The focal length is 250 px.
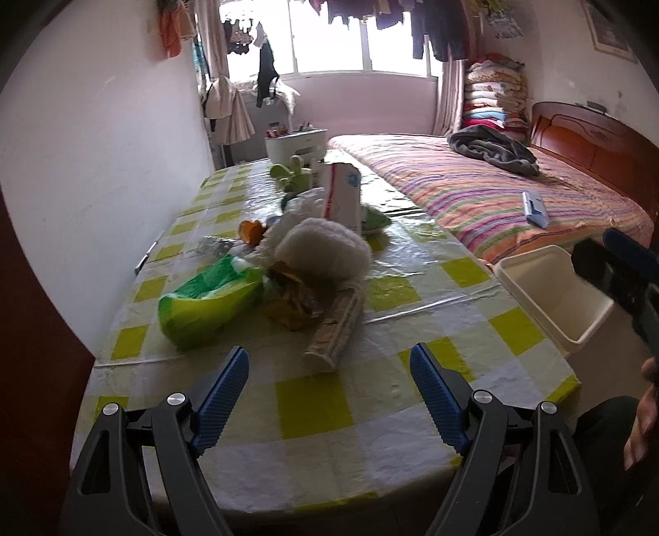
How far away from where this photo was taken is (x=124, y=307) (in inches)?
11.65

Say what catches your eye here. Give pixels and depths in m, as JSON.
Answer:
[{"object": "white fluffy wad", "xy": [325, 247], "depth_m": 0.232}, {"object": "rolled paper tube", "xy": [336, 330], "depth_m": 0.212}, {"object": "orange scrap", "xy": [251, 231], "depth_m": 0.373}, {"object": "crumpled brown wrapper", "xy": [290, 303], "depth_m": 0.230}, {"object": "green plastic bag", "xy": [206, 301], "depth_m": 0.229}, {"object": "white box", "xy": [295, 144], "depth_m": 0.723}]

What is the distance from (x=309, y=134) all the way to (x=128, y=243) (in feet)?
2.169

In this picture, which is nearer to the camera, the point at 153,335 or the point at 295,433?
the point at 295,433

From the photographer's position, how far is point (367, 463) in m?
0.143

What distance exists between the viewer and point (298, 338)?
0.794 ft

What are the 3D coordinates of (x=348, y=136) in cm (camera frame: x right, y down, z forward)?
(11.8, -87.3, 136.6)

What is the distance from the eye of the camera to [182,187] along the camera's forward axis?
0.970 m

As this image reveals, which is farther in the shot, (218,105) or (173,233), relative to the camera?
(218,105)

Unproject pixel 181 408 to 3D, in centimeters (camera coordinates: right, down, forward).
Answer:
(-5.0, 4.3, 6.6)

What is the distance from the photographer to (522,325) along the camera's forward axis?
21.7cm

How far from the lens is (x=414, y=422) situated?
164 millimetres

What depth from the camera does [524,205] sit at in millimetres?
423

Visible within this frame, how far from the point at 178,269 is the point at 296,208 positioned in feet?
0.792

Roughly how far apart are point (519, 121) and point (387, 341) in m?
2.853

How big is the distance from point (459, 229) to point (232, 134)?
1.683 meters

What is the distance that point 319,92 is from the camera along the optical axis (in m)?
2.094

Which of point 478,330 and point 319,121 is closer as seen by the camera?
point 478,330
